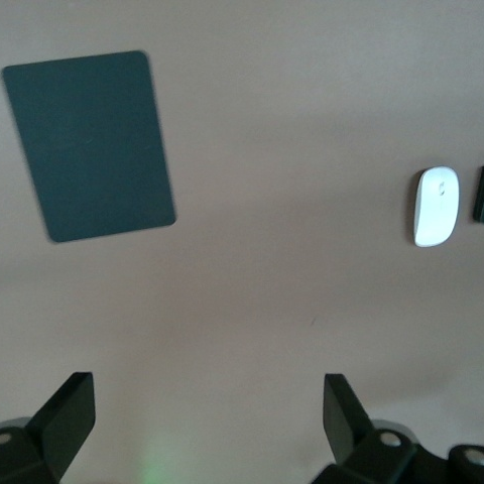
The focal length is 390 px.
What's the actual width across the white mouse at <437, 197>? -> Roughly 6.2 cm.
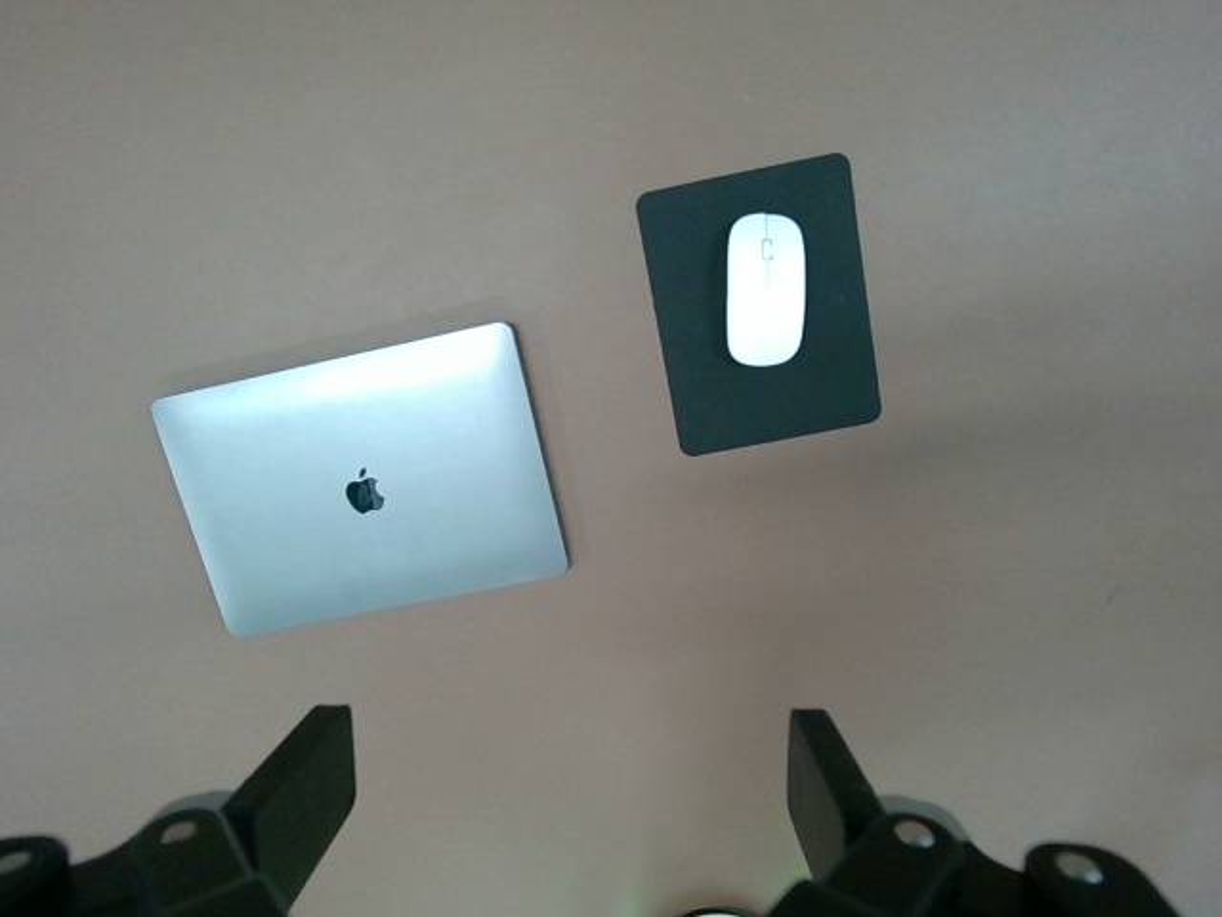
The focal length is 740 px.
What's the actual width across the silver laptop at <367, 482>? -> Roughly 20.9 cm.
